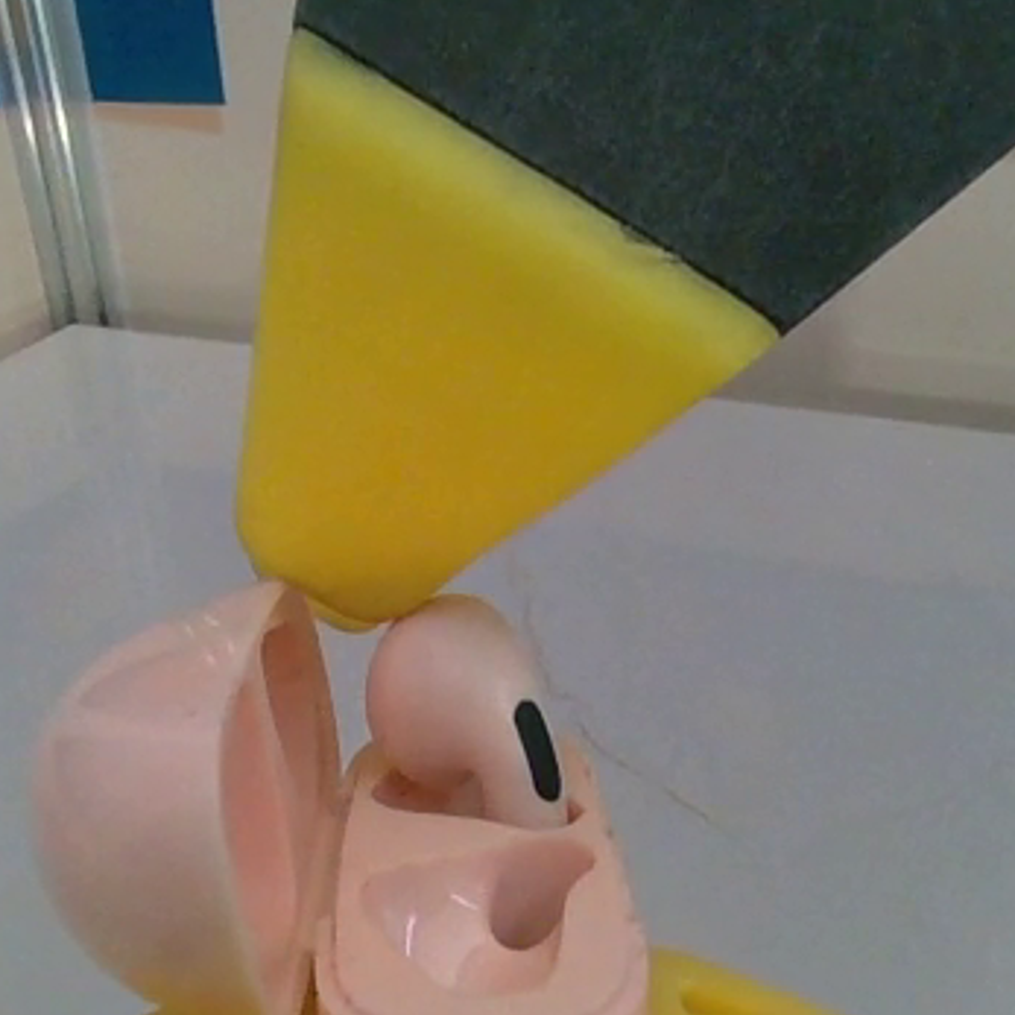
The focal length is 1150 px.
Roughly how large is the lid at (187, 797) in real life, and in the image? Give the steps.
True span ≈ 2.5 cm
Endpoints: (187, 618), (187, 1010)
Apparent span = 1010 - 618 = 392 px
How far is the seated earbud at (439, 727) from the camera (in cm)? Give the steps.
True span ≈ 1.3 cm
Endpoints: (379, 744), (541, 701)
Apparent span = √((541 - 379)² + (744 - 701)²) = 168 px
Distance = focal length × true span / apparent span = 1150 × 1.3 / 168 = 8.9 cm
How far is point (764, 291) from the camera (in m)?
0.07
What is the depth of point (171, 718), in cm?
6.6
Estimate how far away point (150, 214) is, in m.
0.74
